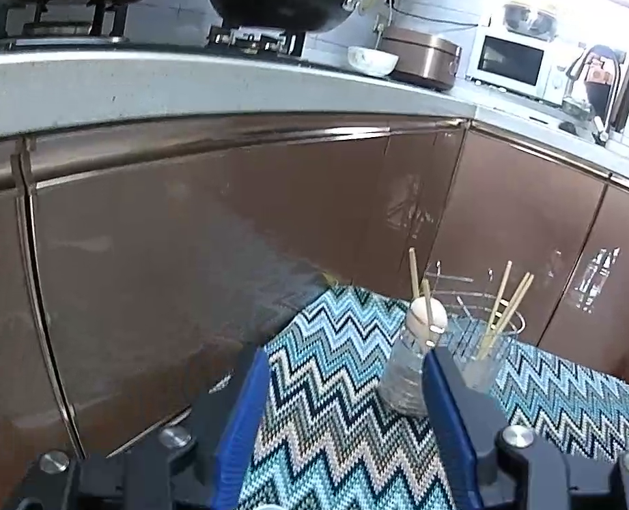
Find the distance between the holder seen at (479,354) and the camera. In centimetres, please. Digits only.

43.6

Is pixel (105,196) or pixel (617,226) the nearer one?

pixel (105,196)

Compare the depth of pixel (315,113) and pixel (558,203); which is closer to the camera?

pixel (315,113)

Tell me which of pixel (259,387) and pixel (110,176) sits nearer to the lens.

pixel (259,387)

how far between the holder seen at (479,354) and pixel (558,203)
In centimetres, please. Digits only.

84.4

Please tell me the depth of pixel (530,148) as seen from the camera. In centimetres, please. Digits only.

105.5

Distance from pixel (315,113) to pixel (617,226)? In centimetres, please. Digits only.

100.4

Find the real distance, not the image one, between pixel (259,387) and pixel (110,176). In centimetres, please. Digits only.

22.3

